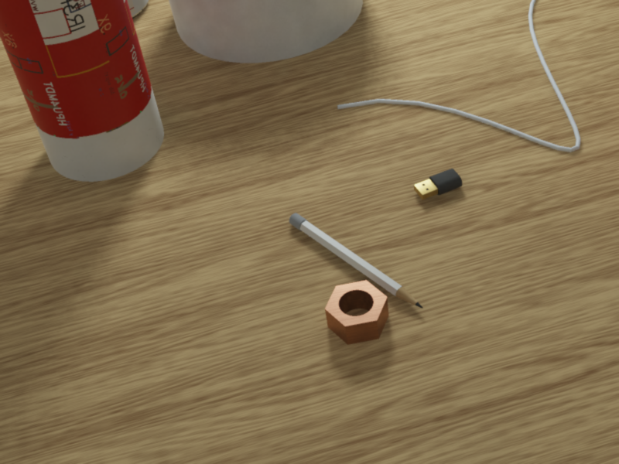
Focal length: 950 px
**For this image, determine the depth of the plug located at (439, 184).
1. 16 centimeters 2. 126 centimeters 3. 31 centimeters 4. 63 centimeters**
4. 63 centimeters

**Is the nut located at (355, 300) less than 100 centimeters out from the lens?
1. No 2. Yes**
2. Yes

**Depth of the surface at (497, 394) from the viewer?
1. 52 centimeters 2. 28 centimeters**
1. 52 centimeters

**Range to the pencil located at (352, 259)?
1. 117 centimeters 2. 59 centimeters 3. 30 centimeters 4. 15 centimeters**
2. 59 centimeters

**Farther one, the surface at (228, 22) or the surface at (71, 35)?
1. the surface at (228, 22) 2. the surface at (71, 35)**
1. the surface at (228, 22)

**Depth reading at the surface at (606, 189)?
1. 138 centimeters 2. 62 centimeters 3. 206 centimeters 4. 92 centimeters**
2. 62 centimeters

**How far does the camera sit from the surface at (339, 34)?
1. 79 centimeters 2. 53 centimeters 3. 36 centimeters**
1. 79 centimeters

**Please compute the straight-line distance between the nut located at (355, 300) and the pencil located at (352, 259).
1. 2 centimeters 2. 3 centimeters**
2. 3 centimeters

